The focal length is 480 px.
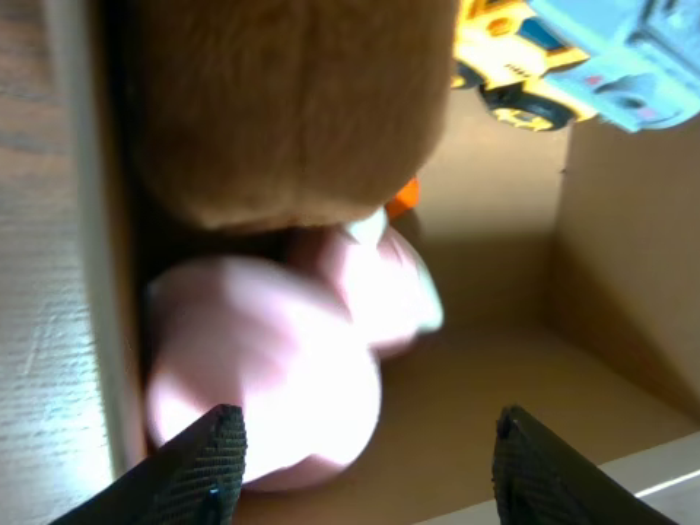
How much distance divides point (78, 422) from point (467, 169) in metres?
0.179

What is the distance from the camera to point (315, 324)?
109 millimetres

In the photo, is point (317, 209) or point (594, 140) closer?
point (317, 209)

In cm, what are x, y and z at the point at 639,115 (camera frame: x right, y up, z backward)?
(9.4, 4.8, -15.0)

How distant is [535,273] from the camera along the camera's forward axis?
0.228 m

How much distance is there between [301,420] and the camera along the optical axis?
10.9 centimetres

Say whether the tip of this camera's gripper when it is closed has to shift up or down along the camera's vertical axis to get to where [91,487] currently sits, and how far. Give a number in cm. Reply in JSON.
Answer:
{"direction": "down", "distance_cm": 5.4}

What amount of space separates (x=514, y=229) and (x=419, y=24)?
142 millimetres

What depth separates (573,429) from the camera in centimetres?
15.6

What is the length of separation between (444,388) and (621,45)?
0.122 meters

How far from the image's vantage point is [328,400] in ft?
0.363

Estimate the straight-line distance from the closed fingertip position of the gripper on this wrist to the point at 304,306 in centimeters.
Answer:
3.0

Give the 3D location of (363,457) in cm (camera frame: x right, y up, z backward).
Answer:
(0.4, -5.7, -13.9)

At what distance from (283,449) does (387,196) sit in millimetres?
63

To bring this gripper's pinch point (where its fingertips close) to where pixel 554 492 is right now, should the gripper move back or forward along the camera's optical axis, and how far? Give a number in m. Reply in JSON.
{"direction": "back", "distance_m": 0.031}

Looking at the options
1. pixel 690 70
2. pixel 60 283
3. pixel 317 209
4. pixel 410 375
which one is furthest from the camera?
pixel 410 375

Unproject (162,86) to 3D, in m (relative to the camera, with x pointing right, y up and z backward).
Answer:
(-0.035, 0.033, -0.088)

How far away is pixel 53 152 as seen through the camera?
145 mm

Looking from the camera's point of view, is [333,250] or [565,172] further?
[565,172]

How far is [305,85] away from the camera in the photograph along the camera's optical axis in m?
0.088

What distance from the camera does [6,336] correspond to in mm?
157

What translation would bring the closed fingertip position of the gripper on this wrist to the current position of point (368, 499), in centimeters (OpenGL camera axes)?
(0.4, -2.9, -2.9)

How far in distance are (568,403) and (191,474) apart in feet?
0.467

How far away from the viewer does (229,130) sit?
0.091 m

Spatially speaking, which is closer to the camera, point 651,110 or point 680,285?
point 651,110

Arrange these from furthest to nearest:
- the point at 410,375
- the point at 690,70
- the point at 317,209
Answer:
the point at 410,375 → the point at 690,70 → the point at 317,209
